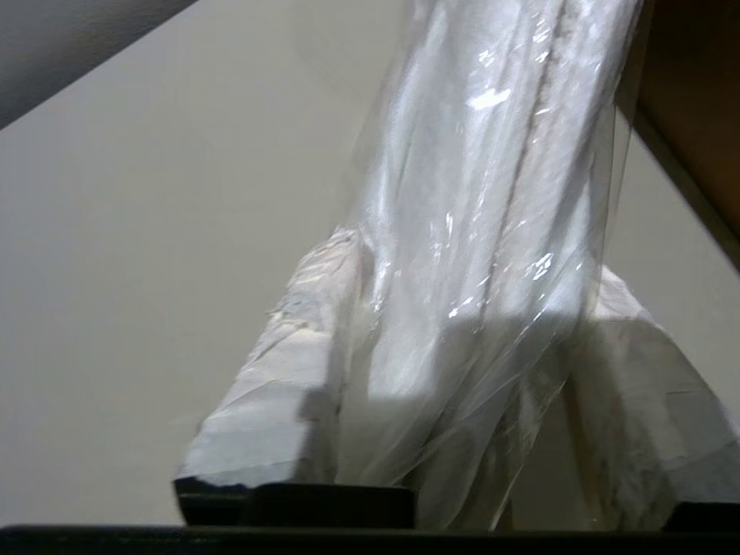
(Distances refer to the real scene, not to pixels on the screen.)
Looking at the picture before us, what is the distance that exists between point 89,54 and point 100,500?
0.818 feet

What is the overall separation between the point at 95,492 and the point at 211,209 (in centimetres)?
12.9

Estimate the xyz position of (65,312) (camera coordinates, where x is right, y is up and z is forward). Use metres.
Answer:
(-0.140, -0.016, 0.242)

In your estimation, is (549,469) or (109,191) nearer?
(549,469)

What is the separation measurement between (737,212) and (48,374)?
290 mm

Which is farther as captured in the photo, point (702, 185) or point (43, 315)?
point (43, 315)

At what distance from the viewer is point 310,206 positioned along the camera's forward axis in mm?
219

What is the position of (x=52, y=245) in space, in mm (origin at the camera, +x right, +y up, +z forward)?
(-152, 15, 254)

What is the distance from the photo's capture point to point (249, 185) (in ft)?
0.758

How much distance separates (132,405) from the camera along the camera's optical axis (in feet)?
0.726

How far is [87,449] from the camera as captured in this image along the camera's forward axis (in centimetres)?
22.3

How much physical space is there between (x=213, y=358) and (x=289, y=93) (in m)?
0.125

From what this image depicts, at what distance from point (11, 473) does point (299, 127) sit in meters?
0.198

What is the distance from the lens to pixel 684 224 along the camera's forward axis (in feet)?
0.576

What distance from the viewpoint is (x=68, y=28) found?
294 millimetres

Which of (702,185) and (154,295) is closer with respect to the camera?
(702,185)

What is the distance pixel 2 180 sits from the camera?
272 millimetres

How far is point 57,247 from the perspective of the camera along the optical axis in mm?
253

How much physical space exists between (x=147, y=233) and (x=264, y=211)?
0.192 ft

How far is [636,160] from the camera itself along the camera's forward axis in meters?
0.185

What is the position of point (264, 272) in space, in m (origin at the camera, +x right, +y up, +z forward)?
(-0.045, 0.002, 0.218)
